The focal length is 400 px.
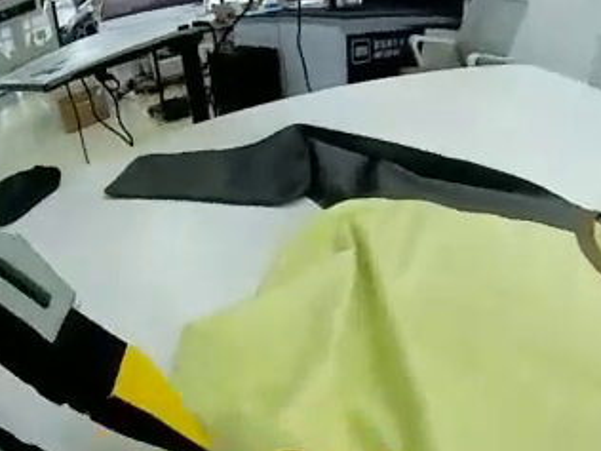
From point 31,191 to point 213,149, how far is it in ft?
0.67

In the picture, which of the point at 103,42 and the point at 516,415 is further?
the point at 103,42

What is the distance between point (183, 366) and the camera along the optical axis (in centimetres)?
18.1

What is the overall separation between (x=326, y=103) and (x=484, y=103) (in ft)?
0.77

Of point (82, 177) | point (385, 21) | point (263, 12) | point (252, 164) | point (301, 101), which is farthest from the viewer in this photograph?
point (263, 12)

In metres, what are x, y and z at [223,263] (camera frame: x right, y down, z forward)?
(-0.049, 0.024, 0.252)

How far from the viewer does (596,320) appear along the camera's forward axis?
0.593 feet

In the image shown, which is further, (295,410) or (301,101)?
(301,101)

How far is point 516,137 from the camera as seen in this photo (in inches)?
16.45

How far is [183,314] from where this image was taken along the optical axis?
0.707 ft

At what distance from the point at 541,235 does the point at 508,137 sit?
0.704 ft

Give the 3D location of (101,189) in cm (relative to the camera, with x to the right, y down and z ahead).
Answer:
(-19.6, -4.0, 36.3)

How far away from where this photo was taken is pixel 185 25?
0.46 m

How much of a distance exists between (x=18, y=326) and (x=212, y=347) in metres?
0.11

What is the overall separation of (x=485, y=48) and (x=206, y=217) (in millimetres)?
2082

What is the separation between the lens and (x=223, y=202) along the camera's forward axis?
31.6cm

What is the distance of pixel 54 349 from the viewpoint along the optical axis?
100 mm

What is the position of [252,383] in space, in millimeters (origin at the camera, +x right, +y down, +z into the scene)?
(-22, 71, 170)

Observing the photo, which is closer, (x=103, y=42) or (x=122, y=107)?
(x=103, y=42)

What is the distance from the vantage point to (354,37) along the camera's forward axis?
6.314 feet

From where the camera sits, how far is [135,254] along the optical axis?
0.877ft

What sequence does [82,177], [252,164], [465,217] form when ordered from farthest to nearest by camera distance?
1. [82,177]
2. [252,164]
3. [465,217]

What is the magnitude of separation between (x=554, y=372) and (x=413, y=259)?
0.11 m
